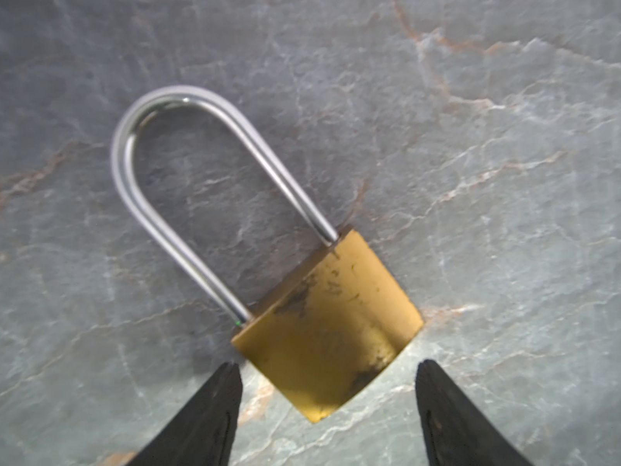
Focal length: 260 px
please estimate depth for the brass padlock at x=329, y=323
0.089 m.
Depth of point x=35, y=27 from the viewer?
0.081 m.
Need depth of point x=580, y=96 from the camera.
0.101 m.
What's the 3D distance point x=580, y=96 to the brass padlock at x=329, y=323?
0.133 m.
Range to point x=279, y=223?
0.099 m.
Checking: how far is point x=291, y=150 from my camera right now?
0.094 m.
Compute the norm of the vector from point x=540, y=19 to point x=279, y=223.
0.123 m.
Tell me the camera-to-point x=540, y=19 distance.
0.094 m.
